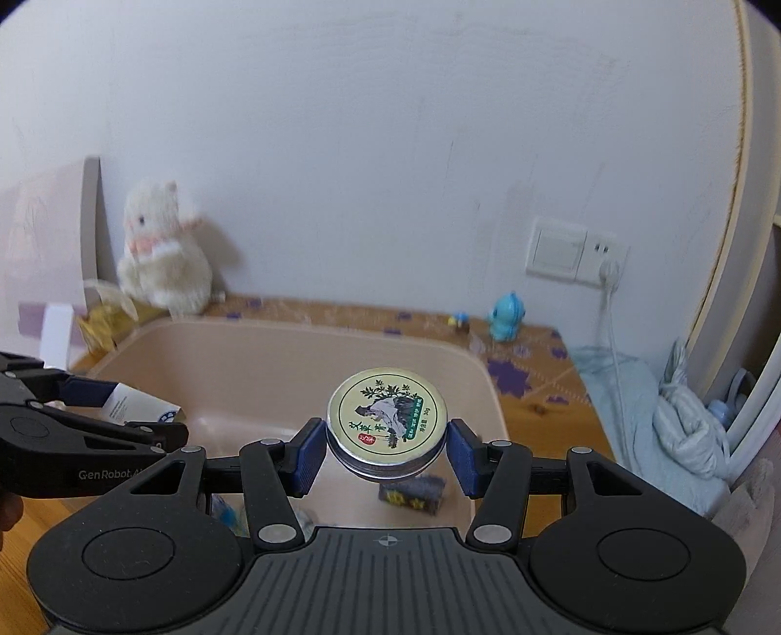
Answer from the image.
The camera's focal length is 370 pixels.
Between the round tin and the blue figurine seen at (508,314), the one more in the foreground is the round tin.
To grasp the round tin, the gripper must open about 0.045 m.
Between the cloth seen at (644,457) and the round tin seen at (386,415), the distance is 0.468 m.
